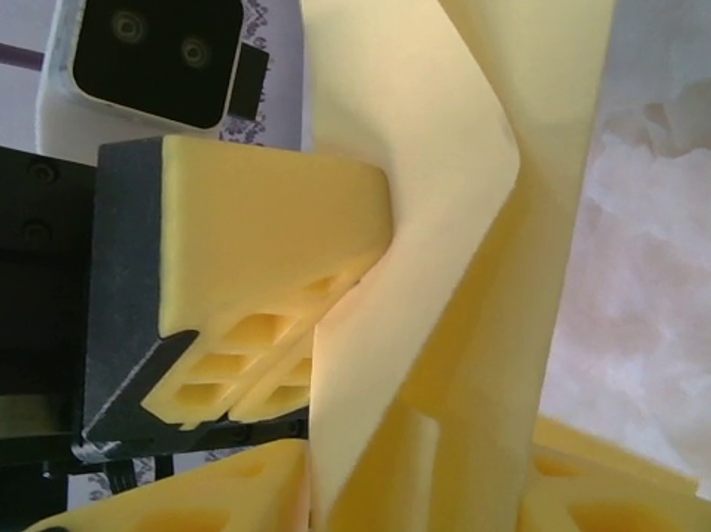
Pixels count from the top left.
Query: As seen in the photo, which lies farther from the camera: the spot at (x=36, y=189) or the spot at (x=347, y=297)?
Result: The spot at (x=36, y=189).
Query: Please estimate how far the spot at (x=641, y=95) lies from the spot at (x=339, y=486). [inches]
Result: 7.6 in.
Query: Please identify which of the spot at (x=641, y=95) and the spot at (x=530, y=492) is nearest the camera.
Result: The spot at (x=530, y=492).
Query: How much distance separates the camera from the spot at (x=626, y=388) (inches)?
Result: 8.8 in.
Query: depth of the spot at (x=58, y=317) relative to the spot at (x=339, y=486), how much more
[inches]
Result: 2.0 in.
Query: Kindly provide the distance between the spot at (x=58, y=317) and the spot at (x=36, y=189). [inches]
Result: 1.1 in.
